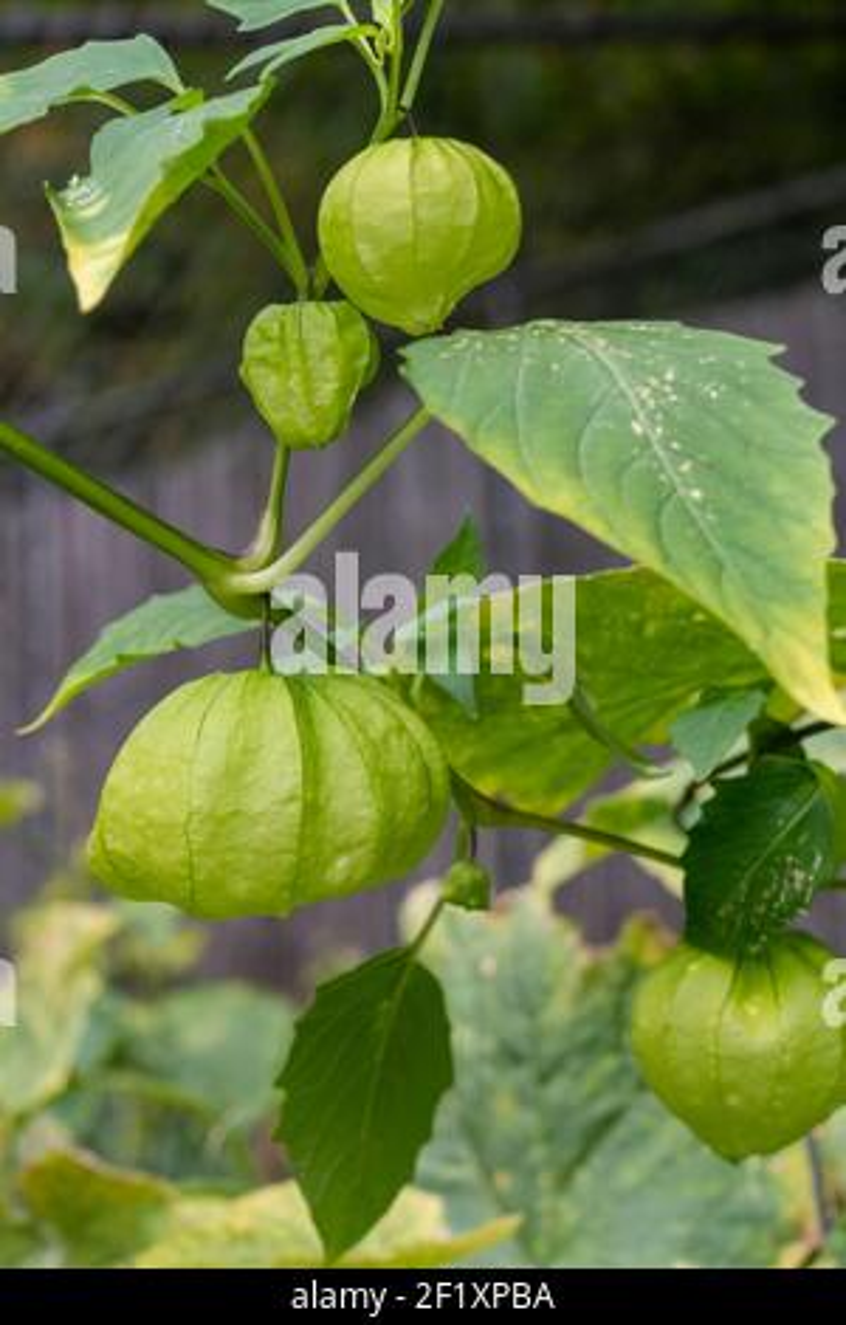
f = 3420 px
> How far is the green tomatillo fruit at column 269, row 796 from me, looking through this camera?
49.0 cm
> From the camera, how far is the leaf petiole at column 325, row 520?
50.4 cm
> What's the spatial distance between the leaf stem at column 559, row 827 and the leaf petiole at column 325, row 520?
8.2 cm
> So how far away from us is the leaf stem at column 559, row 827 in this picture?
55.9 cm
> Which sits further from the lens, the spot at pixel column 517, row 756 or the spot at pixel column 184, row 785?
the spot at pixel column 517, row 756
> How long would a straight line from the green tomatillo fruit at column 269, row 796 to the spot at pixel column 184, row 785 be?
1.2 cm
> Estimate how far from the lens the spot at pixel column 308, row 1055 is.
57.2 cm
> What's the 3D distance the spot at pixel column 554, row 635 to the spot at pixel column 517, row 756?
6.8 cm
